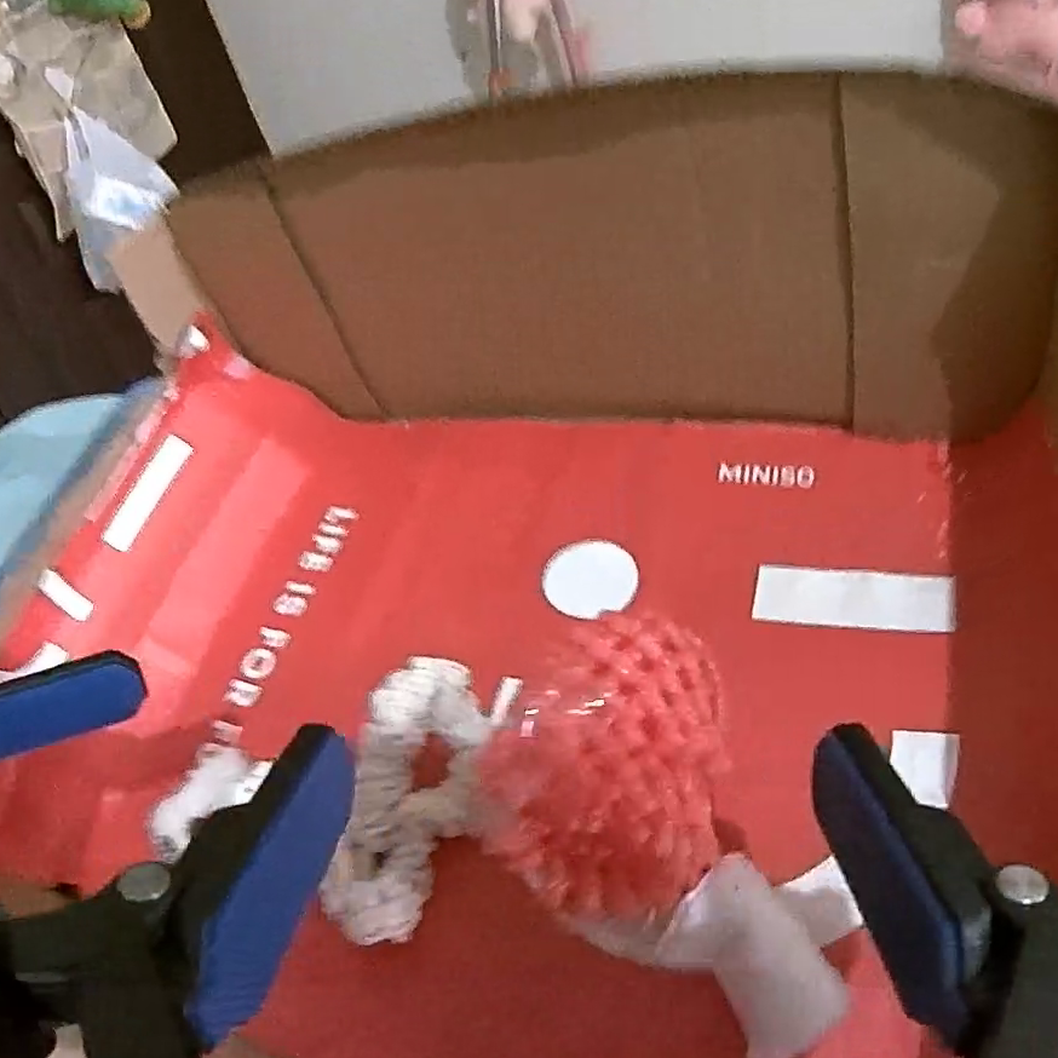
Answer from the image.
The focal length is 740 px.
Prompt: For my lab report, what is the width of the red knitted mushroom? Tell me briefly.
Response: roughly 55 mm

